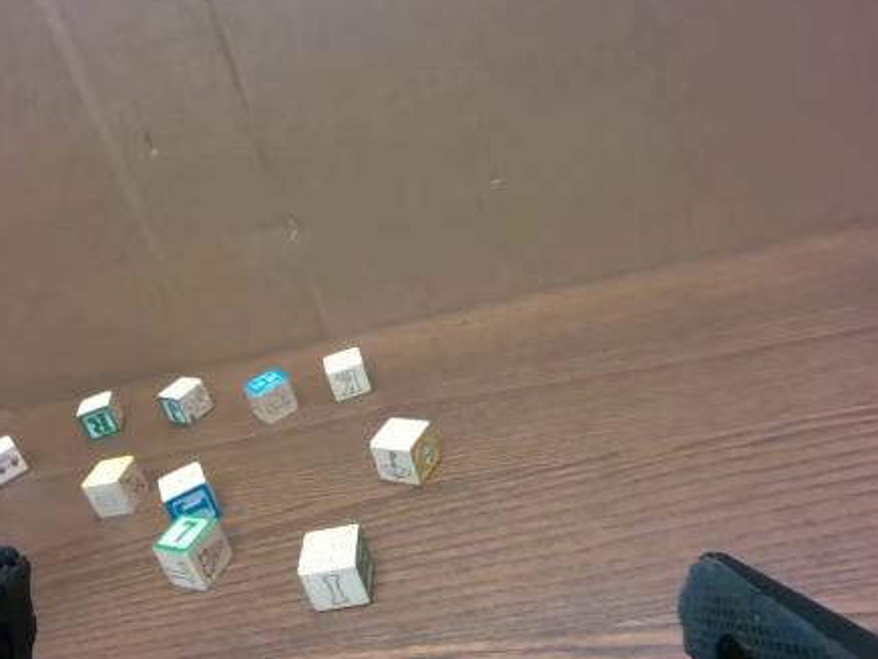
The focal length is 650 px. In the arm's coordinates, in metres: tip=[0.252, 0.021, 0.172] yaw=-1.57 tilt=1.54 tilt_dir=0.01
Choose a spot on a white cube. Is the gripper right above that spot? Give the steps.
White cube: pixel (334, 565)
Spot straight below the gripper: below the image
Gap right in the image ≈ -0.066 m
Gap up in the image ≈ 0.173 m
Image right, in the arm's axes = (cos(yaw), sin(yaw)) = (cos(-1.57), sin(-1.57)) = (0.001, -1.000)
Image up, in the arm's axes = (-sin(yaw), cos(yaw)) = (1.000, 0.001)
Move = gap right · image right + gap up · image up = -0.066 · (0.001, -1.000) + 0.173 · (1.000, 0.001) = (0.173, 0.066) m
Goal = tip + move = (0.252, 0.021) + (0.173, 0.066) = (0.425, 0.087) m
Distance to move = √(0.173² + 0.066²) = 0.185 m
Lined up (within 0.02 m)? 0.185 ≥ 0.02, so no
